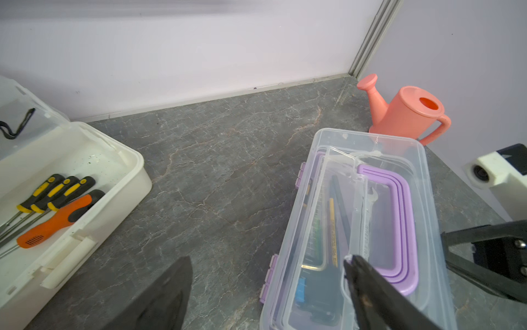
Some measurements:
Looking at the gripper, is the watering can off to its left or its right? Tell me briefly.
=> Right, I think.
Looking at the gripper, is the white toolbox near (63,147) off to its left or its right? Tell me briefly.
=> Left, I think.
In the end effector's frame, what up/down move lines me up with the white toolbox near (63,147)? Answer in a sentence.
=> Move the gripper 2.6 cm down.
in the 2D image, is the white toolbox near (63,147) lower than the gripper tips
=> No.
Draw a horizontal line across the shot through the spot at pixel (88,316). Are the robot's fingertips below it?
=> No.
